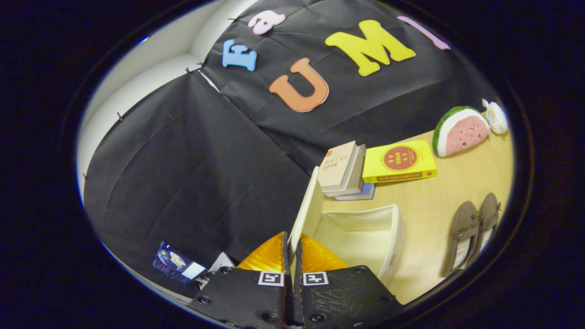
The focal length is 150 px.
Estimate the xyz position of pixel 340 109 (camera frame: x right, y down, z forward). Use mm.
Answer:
(238, -360, 728)

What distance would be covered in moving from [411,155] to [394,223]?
1.104 ft

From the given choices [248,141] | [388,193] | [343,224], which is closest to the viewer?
[343,224]

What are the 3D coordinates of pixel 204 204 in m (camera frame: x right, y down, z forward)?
(-0.621, 0.293, 0.819)

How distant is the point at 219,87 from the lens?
3.073ft

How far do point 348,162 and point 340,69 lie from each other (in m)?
0.55

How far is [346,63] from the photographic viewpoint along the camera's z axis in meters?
0.52

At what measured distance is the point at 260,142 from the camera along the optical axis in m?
1.06

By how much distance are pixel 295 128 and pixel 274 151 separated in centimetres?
26.7

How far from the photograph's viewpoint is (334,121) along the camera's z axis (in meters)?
0.79

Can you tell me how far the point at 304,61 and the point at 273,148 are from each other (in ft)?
2.42

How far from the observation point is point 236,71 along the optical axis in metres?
0.82

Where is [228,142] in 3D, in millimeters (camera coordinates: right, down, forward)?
(-486, -202, 961)

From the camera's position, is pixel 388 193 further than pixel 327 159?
No

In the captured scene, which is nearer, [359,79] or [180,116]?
[359,79]

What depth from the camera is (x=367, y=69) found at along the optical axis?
0.49m

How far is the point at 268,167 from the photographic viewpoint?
41.88 inches

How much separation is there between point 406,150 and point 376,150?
0.14m

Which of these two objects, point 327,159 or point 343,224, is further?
point 327,159

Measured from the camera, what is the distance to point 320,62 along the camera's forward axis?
0.57 metres

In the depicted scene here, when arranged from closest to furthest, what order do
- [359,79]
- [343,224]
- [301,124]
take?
[343,224] < [359,79] < [301,124]

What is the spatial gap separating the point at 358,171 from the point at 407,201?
23.3 cm

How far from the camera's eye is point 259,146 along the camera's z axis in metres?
1.05
